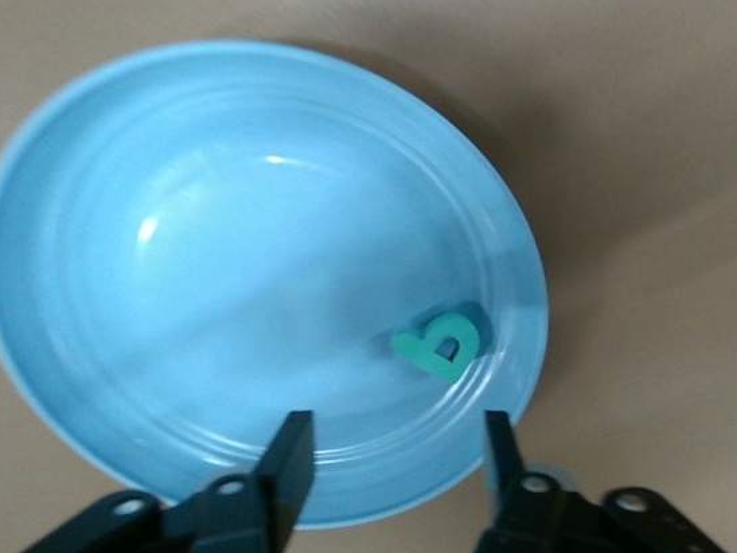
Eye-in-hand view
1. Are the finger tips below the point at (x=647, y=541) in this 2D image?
no
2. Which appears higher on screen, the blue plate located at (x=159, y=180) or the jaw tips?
the blue plate located at (x=159, y=180)
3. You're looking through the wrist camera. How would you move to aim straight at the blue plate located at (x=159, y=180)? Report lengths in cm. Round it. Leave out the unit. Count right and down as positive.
[-8, -8]
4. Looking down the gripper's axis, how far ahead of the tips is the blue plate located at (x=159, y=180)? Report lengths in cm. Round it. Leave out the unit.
2
